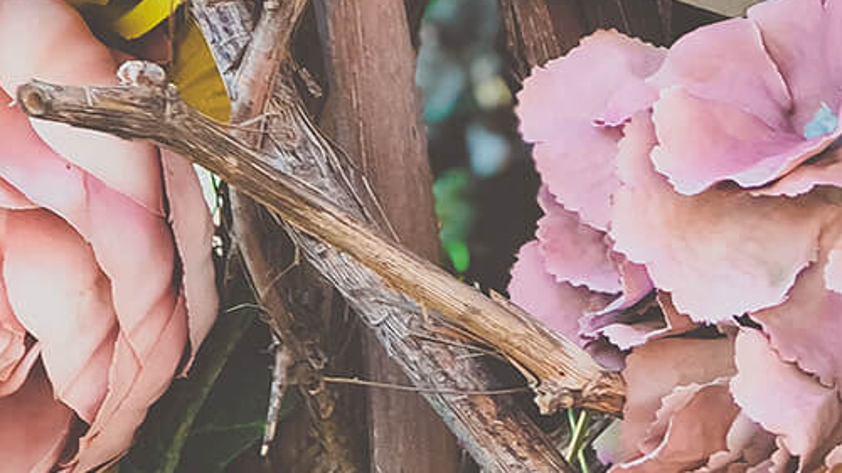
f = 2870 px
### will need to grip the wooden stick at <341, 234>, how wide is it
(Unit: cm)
0.9

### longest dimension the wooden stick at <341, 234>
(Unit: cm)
8.7

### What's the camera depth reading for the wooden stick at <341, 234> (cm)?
37.1

